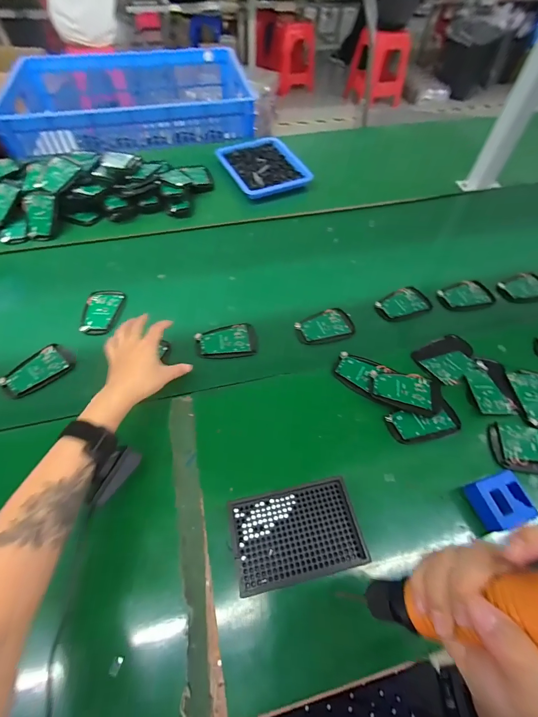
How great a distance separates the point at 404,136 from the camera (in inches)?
31.72

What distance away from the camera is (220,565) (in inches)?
13.86

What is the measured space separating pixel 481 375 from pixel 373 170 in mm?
654

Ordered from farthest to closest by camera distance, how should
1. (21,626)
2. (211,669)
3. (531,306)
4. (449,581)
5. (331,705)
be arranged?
(531,306) > (331,705) > (211,669) > (21,626) > (449,581)

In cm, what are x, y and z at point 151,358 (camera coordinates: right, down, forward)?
(-15.1, 0.0, 41.6)

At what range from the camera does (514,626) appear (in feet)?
0.521

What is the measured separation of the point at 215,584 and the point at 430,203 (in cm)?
89.9

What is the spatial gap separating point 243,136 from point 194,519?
0.956 m

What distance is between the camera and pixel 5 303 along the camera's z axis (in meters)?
1.041

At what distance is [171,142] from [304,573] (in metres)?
1.023

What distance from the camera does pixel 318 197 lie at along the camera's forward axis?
38.38 inches

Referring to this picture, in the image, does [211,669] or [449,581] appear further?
[211,669]

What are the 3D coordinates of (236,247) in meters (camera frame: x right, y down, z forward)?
(-0.069, -0.239, 0.695)

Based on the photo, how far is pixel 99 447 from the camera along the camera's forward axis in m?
0.326

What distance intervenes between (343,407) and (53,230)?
68.1cm

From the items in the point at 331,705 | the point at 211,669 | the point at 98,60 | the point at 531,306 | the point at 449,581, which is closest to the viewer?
the point at 449,581

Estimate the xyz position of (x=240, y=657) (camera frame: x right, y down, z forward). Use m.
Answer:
(-0.027, 0.283, 0.306)

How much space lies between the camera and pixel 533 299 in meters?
0.598

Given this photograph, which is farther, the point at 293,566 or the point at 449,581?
the point at 293,566

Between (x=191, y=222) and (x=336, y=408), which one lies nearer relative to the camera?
(x=336, y=408)

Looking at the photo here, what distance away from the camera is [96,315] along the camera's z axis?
1.809ft

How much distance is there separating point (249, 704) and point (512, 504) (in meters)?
0.328

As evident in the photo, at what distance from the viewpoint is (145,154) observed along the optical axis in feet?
2.867
